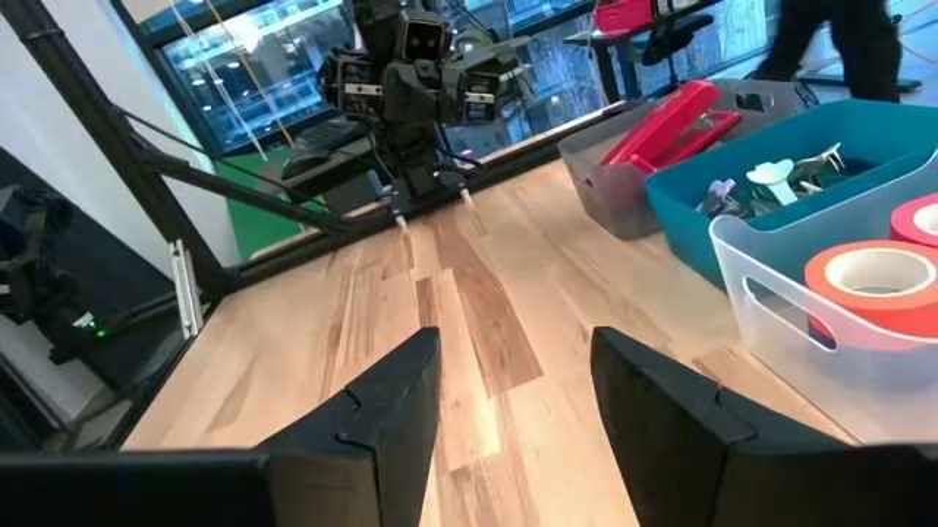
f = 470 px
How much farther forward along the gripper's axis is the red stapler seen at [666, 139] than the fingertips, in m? Roughly 0.401 m
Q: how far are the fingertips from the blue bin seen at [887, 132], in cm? Roughly 41.5 cm
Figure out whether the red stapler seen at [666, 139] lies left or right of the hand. Right
